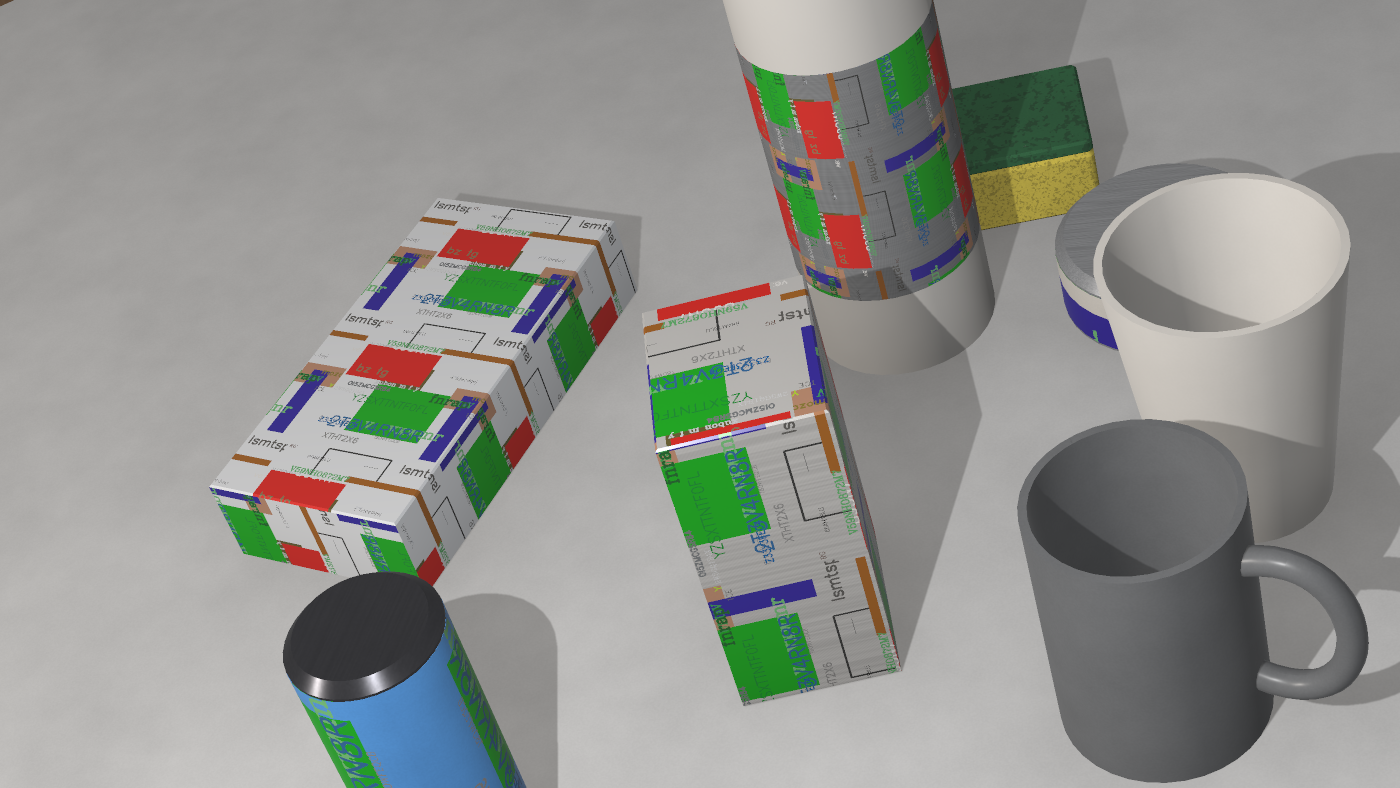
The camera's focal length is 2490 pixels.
From the camera, how far is the mug @ x=1177, y=630? Use cm. Digits only.
77.6
I'd like to know the distance between point x=886, y=198 and the mug @ x=1177, y=630. Use cm. Digits only.
23.7
Compute the depth of the box @ x=427, y=392 in camera coordinates. Use cm. Digits only.
100.2
checking depth order, point x=407, y=739 or the cup @ x=1235, y=282 nearer the camera?
point x=407, y=739
